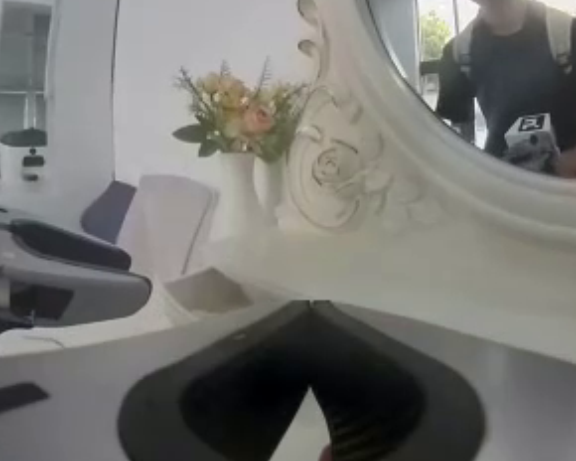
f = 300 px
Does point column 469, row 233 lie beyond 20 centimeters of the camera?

yes

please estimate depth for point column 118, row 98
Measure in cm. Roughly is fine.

about 105 centimeters

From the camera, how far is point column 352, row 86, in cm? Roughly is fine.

about 30 centimeters

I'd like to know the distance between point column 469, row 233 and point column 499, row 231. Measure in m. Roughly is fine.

about 0.03 meters

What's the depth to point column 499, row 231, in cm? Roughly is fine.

about 24 centimeters

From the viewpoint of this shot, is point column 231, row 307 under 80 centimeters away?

yes

